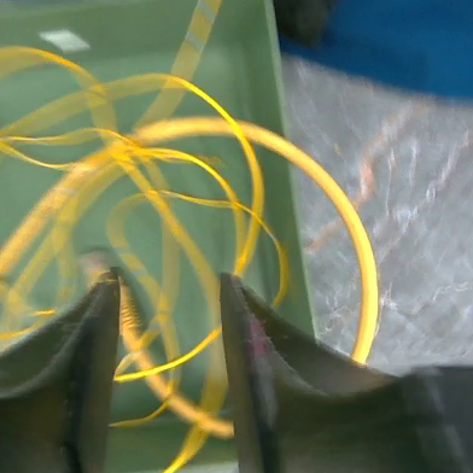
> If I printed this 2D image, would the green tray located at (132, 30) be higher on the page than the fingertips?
yes
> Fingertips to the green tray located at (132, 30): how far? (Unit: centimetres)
13.1 cm
